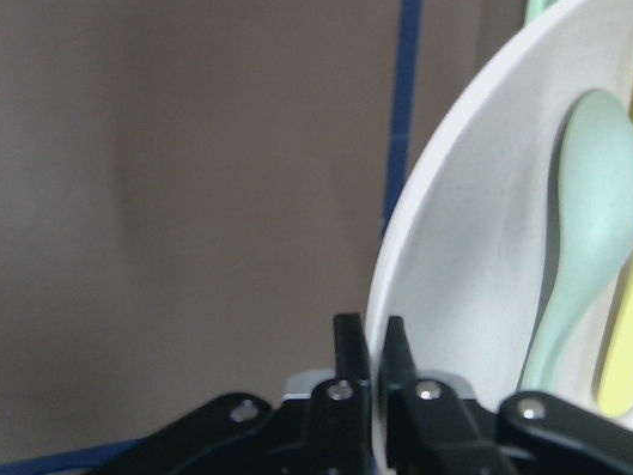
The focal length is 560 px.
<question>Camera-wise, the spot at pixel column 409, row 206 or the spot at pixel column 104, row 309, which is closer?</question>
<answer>spot at pixel column 409, row 206</answer>
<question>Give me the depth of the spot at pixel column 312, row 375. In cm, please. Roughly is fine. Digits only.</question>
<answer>13</answer>
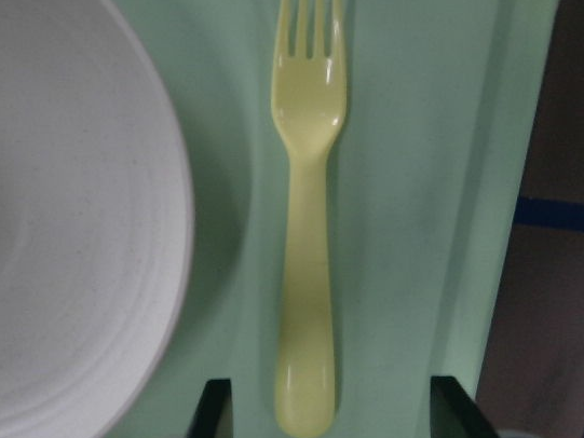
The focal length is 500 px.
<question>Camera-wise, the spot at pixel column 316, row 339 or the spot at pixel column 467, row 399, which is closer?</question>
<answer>spot at pixel column 467, row 399</answer>
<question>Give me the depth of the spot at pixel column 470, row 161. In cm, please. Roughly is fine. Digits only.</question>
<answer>18</answer>
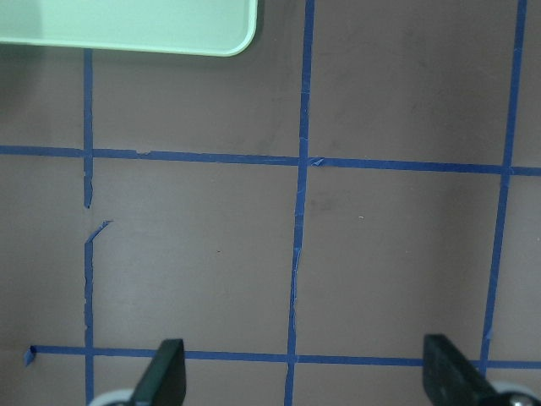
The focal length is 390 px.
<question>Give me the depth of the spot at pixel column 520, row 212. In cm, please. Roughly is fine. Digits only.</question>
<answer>46</answer>
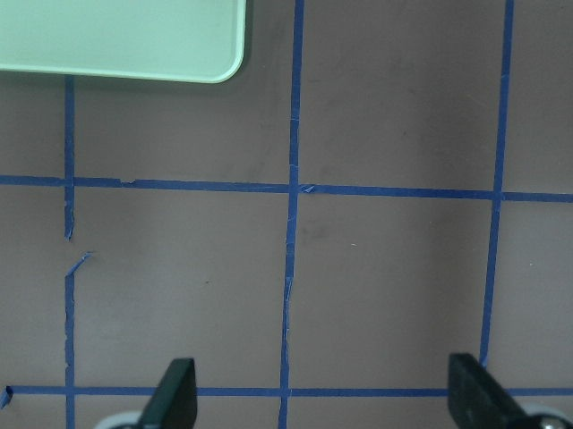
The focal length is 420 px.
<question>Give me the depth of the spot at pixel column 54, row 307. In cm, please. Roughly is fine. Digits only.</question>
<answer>46</answer>
